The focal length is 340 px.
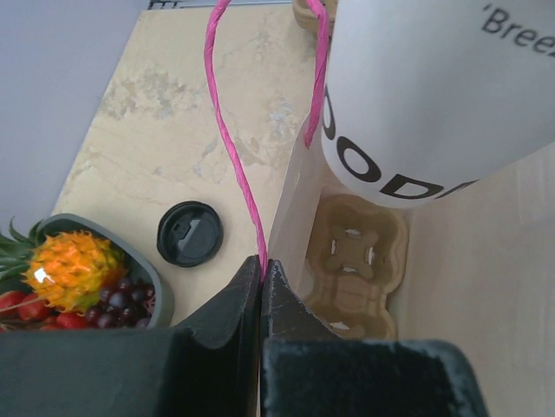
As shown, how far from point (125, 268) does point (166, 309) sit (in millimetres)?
93

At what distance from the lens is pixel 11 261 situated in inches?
17.04

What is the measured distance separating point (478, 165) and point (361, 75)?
40 mm

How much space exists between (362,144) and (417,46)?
0.04m

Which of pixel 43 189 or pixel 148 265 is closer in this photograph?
pixel 148 265

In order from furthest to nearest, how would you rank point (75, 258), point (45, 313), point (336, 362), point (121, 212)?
1. point (121, 212)
2. point (45, 313)
3. point (75, 258)
4. point (336, 362)

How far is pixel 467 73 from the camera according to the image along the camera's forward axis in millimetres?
63

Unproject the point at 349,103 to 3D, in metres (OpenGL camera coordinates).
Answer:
(0.019, 0.031, -0.097)

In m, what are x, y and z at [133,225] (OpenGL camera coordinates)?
(-0.228, -0.022, -0.516)

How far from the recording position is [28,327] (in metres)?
0.43

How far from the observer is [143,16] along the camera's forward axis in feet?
2.21

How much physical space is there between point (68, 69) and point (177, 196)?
0.971 feet

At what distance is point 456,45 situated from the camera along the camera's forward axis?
6.0 cm

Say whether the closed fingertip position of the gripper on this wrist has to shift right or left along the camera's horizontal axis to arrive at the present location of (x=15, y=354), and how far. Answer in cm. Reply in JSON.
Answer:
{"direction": "left", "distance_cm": 1.7}

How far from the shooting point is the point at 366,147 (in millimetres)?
104

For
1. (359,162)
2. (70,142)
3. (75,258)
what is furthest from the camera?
(70,142)

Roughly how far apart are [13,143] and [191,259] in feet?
1.08

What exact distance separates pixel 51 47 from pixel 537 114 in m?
0.67

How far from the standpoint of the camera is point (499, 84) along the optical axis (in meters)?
0.06

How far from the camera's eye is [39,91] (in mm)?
521

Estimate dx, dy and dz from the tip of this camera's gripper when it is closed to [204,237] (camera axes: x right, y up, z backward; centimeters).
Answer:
(-9.9, -1.2, -31.5)

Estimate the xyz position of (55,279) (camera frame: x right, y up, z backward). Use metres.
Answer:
(-0.271, -0.081, -0.397)

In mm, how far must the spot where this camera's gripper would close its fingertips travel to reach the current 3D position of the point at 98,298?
355

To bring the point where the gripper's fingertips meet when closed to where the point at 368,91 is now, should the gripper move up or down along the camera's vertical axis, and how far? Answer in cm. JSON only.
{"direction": "up", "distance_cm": 5.5}

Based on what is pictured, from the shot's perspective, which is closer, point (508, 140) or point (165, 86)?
point (508, 140)

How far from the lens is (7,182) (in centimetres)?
50.0

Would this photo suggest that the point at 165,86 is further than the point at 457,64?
Yes
